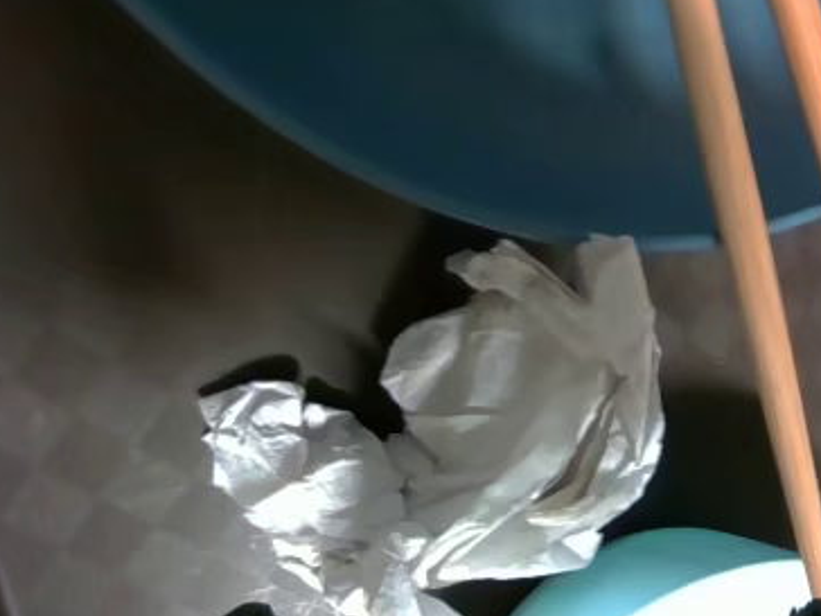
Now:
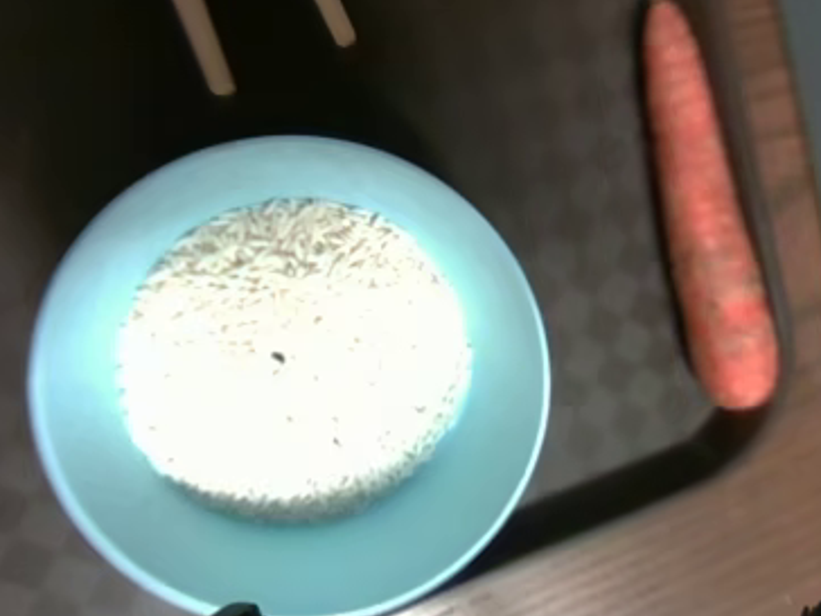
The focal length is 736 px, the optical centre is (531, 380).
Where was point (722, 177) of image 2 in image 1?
out of view
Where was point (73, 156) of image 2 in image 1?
hidden
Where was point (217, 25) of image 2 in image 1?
hidden
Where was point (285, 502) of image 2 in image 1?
out of view
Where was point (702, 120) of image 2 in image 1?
out of view
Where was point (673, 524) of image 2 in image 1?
out of view
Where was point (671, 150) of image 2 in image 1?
out of view
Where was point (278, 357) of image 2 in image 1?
out of view
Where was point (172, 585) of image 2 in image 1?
out of view
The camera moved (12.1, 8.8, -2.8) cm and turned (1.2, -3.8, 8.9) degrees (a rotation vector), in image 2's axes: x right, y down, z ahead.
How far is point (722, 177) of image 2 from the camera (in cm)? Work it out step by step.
In image 1: out of view, so can't triangulate
Depth ≈ 22.7 cm
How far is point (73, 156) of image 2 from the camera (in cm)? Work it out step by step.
In image 1: hidden, so can't triangulate
Depth ≈ 19.5 cm
